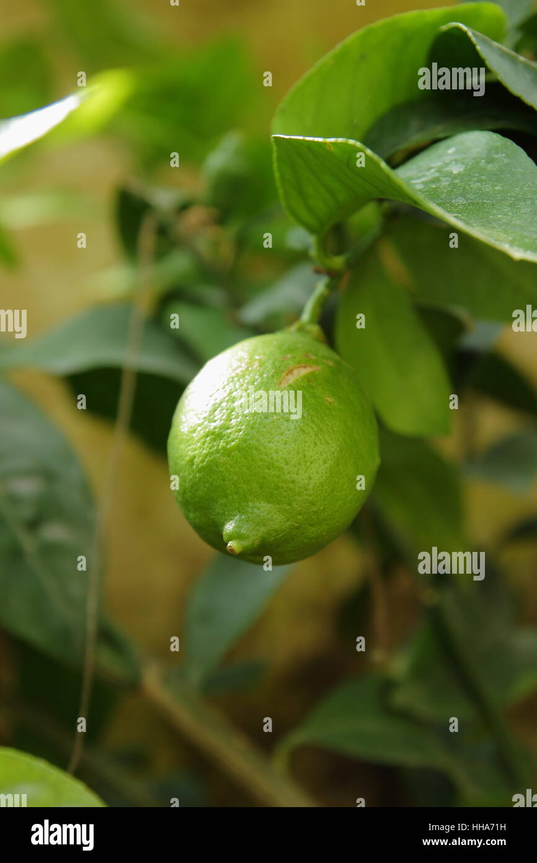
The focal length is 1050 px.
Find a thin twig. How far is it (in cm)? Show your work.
Position in the image: (110, 474)
Edges: (72, 772), (149, 210)
Size in pixels = sqrt((149 - 72)^2 + (772 - 210)^2) = 567 px
True size: about 18.1 cm
Depth = focal length * true size / size in pixels = 1050 * 18.1 / 567 = 33.5 cm
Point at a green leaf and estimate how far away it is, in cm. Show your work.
Position in the image: (393, 352)
Edges: (355, 269), (429, 433)
Size in pixels = sqrt((429 - 355)^2 + (433 - 269)^2) = 180 px
True size: about 5.1 cm
Depth = focal length * true size / size in pixels = 1050 * 5.1 / 180 = 29.8 cm
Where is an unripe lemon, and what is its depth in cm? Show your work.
Position in the image: (273, 447)
Edges: (249, 559), (299, 329)
Size in pixels = sqrt((299 - 249)^2 + (559 - 329)^2) = 235 px
True size: about 5.5 cm
Depth = focal length * true size / size in pixels = 1050 * 5.5 / 235 = 24.6 cm
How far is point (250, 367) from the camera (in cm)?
25.1
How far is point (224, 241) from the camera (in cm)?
42.4
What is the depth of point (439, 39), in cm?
26.2
